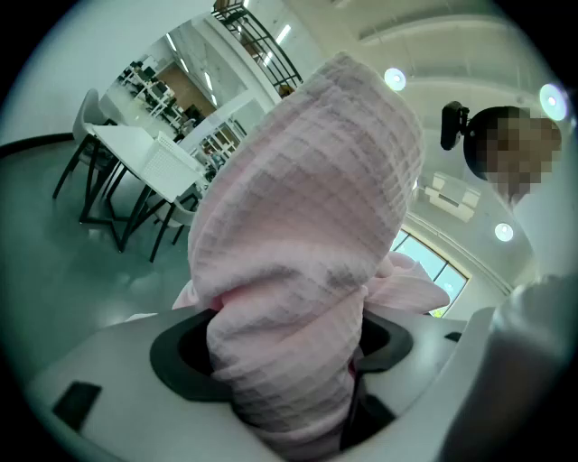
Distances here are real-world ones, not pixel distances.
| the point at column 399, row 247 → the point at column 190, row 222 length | 610 centimeters |
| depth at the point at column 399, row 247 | 428 centimeters |
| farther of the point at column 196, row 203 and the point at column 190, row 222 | the point at column 196, row 203 |
